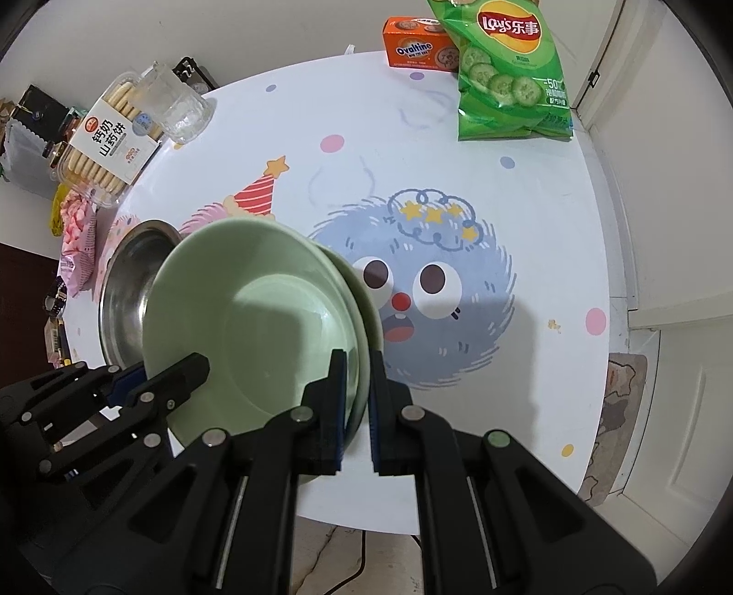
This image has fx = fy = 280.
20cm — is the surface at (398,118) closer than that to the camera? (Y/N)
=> N
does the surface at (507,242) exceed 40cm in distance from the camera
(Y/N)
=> N
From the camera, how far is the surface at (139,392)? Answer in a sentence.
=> In camera coordinates, the surface at (139,392) has a depth of 9.2cm.
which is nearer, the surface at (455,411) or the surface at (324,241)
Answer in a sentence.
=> Looking at the surface at (455,411) and the surface at (324,241), the camera sits closer to the surface at (455,411).
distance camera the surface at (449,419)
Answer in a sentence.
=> Judging by eye, the surface at (449,419) is 19.7cm from the camera.
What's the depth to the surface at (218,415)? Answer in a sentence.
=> In camera coordinates, the surface at (218,415) has a depth of 13.6cm.
